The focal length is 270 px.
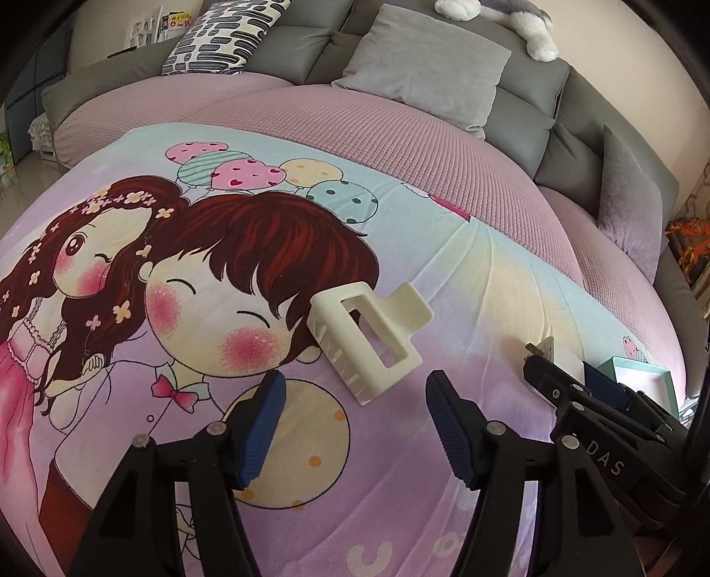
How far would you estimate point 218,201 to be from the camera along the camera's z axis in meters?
0.169

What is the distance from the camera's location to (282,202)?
0.186 m

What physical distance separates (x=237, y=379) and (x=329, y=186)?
0.171 m

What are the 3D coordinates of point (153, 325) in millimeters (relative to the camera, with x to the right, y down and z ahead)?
(-106, 10, 116)

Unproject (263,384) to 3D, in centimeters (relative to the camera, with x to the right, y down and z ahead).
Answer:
(-3.5, 3.0, 9.8)

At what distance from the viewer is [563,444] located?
61 millimetres

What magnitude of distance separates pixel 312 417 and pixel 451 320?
104 millimetres

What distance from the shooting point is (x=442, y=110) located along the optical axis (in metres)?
0.507

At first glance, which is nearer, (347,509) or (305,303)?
(347,509)

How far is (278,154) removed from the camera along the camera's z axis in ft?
0.769

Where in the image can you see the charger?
(561,362)

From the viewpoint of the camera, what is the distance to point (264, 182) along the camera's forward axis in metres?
0.196

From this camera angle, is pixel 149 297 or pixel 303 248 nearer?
pixel 149 297

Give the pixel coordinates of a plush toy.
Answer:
[524, 22]

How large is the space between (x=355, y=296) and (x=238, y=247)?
0.080 m

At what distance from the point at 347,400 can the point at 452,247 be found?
153 mm

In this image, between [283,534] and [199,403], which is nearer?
[283,534]

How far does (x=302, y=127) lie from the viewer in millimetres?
317

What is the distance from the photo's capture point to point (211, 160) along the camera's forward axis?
199 millimetres
